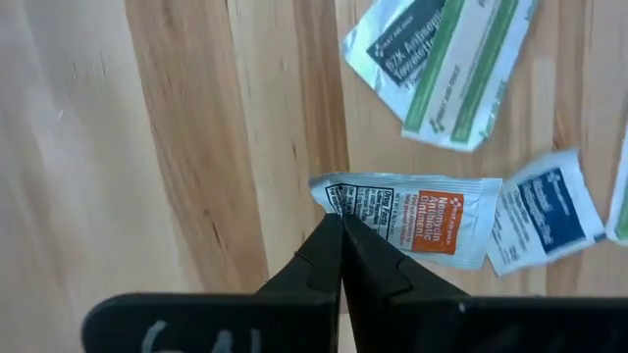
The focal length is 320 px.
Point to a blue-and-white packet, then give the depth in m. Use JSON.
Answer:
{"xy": [545, 218], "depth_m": 0.143}

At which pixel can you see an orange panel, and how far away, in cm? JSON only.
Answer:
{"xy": [420, 220], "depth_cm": 10.6}

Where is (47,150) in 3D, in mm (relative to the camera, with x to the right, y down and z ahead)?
(-126, -13, 147)

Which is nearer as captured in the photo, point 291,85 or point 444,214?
point 444,214

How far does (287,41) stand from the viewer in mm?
133

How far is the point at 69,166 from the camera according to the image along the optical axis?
14.9 cm

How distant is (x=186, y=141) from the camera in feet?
0.47

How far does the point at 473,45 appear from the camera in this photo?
0.426 feet

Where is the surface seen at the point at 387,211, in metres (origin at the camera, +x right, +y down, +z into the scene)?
(0.024, 0.011, 0.106)

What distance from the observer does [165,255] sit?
15.6cm

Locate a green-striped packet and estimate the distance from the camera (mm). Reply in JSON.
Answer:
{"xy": [451, 59], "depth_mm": 131}

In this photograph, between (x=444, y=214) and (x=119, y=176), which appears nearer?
(x=444, y=214)

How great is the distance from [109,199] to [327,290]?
0.449ft

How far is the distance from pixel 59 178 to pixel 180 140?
0.208ft

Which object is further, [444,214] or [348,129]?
[348,129]

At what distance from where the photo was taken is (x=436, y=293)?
0.06m

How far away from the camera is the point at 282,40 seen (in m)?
0.13

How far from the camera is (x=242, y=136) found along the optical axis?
14.2 cm

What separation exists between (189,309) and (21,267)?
189 mm

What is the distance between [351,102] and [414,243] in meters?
0.07
